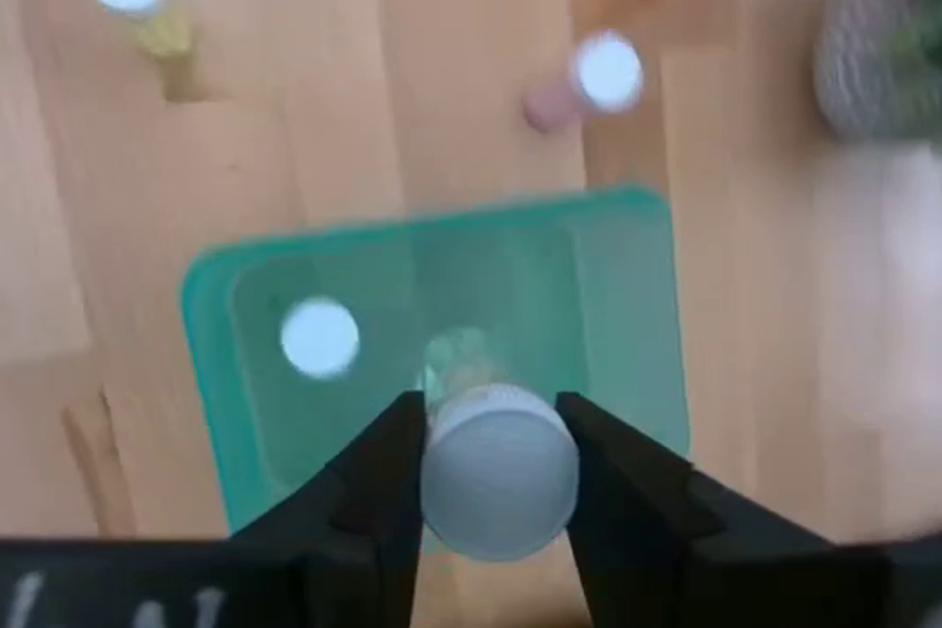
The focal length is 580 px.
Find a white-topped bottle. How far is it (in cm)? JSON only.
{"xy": [598, 87], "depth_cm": 21.8}
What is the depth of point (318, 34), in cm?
24.9
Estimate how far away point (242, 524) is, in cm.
26.6
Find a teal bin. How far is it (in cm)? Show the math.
Location: (547, 272)
Edges: (201, 391), (675, 311)
Size in pixels = sqrt((675 - 201)**2 + (391 - 311)**2) = 481 px
Real size ~ 24.3 cm
Distance = focal length * real size / size in pixels = 580 * 24.3 / 481 = 29.3 cm
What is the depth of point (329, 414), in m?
0.271
